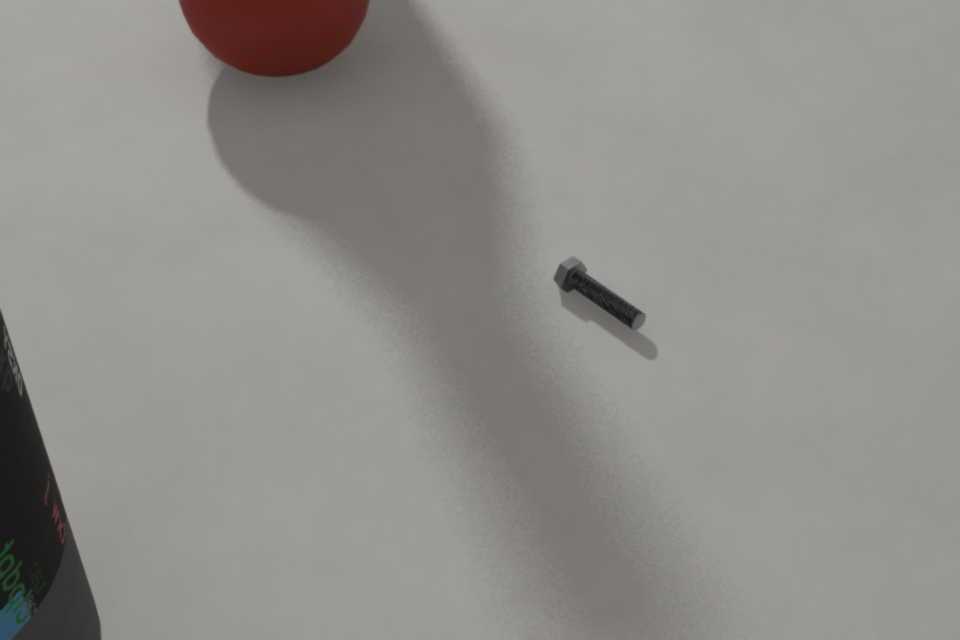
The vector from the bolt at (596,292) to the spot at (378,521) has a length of 10 cm.
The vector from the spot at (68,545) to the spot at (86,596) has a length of 2 cm.
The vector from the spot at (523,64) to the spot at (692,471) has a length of 20 cm.
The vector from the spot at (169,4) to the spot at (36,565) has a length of 31 cm.
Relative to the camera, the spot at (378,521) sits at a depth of 35 cm.
